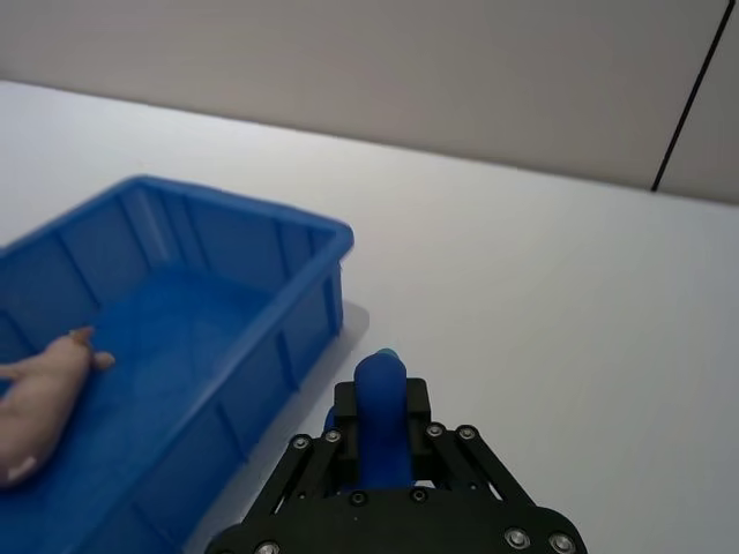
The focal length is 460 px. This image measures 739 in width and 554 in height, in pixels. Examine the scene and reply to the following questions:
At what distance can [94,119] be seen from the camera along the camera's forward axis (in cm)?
60.2

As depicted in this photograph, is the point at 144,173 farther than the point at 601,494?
Yes

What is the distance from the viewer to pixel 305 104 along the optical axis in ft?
1.746

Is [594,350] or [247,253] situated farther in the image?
[247,253]

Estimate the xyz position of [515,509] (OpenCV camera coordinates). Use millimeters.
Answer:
(34, 54, 105)

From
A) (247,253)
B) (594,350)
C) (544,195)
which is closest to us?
(594,350)

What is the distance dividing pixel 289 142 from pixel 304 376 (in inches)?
13.11

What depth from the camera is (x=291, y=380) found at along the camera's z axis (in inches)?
9.92

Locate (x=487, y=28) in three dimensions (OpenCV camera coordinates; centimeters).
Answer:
(10.6, -22.0, 39.8)

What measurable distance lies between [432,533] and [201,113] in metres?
0.625

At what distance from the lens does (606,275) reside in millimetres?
330

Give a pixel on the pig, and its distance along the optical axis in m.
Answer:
(40,398), 0.226 m

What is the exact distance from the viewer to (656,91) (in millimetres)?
369

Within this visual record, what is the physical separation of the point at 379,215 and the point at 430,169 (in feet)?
0.311

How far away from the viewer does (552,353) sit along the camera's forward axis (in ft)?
0.912

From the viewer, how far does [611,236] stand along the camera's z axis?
0.365 metres

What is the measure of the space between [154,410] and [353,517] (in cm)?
18.9

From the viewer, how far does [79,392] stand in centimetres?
24.8

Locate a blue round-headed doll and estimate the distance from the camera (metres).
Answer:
[381,421], 0.157 metres
